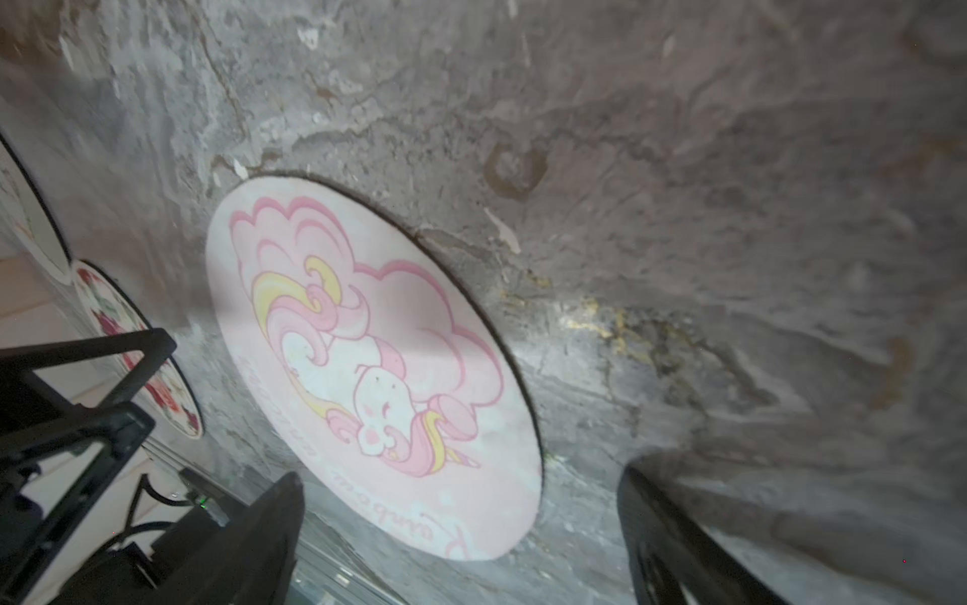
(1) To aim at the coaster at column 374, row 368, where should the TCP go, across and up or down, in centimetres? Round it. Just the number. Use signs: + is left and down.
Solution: (+4, +0)
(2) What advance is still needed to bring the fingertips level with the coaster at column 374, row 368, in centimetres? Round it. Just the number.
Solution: 5
